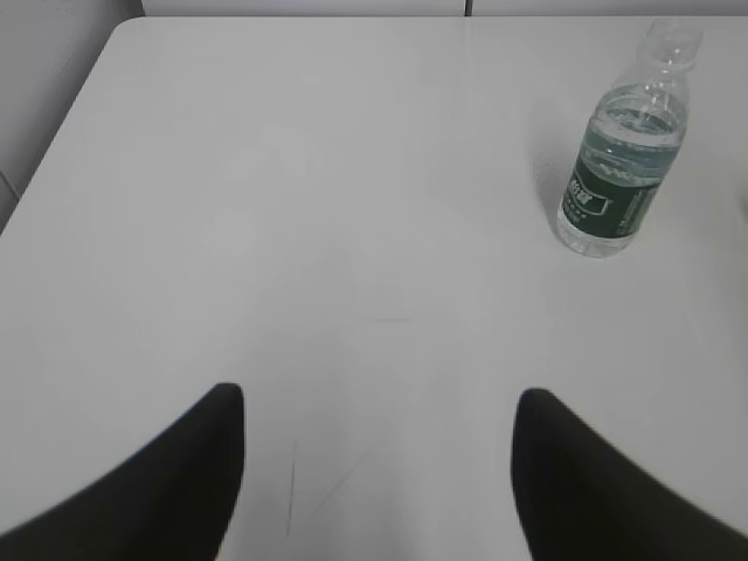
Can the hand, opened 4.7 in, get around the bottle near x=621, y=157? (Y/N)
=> Y
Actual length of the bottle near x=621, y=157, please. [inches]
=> 6.5 in
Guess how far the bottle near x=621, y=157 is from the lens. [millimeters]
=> 375 mm
